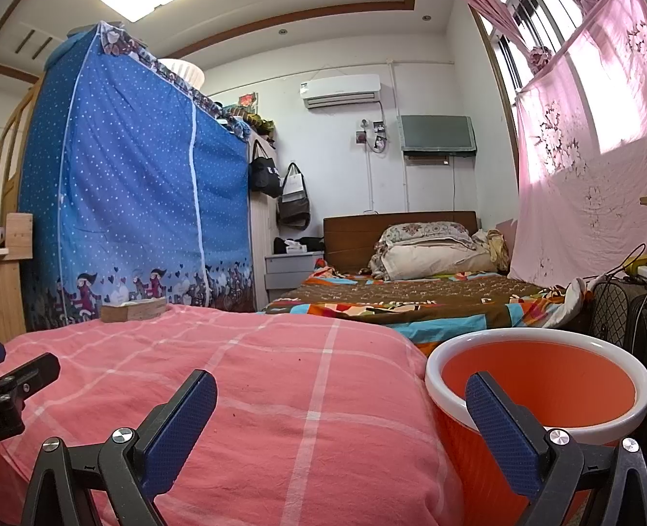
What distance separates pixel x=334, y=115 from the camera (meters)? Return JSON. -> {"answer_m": 2.80}
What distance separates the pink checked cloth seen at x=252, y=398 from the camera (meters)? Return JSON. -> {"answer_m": 0.22}
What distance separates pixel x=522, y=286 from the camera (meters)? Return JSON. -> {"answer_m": 1.24}
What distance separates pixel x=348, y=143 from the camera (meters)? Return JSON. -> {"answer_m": 2.79}
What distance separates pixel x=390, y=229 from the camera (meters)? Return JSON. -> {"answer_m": 2.34}
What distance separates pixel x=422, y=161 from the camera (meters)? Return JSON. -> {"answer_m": 2.66}
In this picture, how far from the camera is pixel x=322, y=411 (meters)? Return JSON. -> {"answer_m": 0.20}
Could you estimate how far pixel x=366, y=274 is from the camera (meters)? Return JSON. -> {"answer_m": 2.44}
